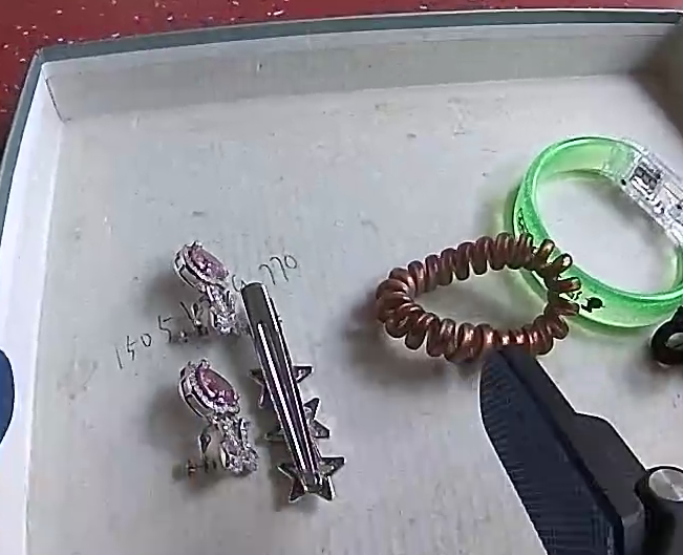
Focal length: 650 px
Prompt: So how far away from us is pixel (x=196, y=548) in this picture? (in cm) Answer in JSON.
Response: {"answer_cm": 15.4}

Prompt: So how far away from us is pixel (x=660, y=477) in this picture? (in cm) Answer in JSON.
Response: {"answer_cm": 8.0}

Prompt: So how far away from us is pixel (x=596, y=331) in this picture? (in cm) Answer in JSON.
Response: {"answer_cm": 19.7}

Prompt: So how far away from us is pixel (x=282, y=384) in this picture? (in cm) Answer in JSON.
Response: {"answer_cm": 17.3}

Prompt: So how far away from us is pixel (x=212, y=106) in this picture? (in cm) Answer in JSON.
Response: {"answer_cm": 24.2}

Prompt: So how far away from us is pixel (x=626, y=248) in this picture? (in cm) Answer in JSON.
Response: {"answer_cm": 21.8}

